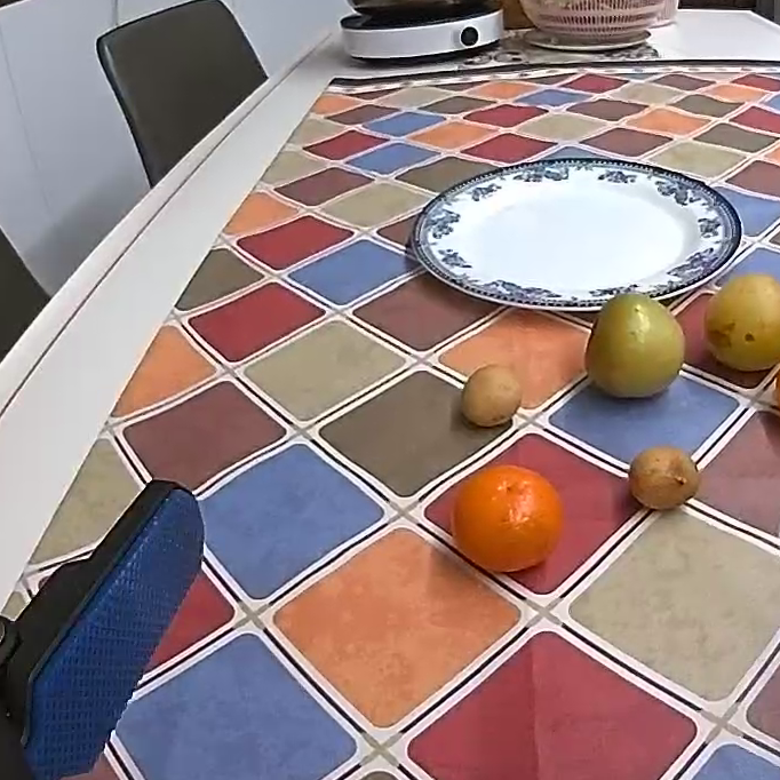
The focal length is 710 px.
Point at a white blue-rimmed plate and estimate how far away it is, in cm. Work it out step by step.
Pixel: (572, 230)
Edge pixels: (413, 233), (741, 233)
Size in pixels = 741 - 413 = 328 px
Actual size ≈ 21.6 cm
Distance from the camera = focal length * actual size / size in pixels = 710 * 21.6 / 328 = 46.8 cm
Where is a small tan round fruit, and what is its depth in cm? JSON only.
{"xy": [661, 478], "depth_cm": 25.7}
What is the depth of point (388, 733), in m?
0.192
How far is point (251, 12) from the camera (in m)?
2.008
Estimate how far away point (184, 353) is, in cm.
38.5
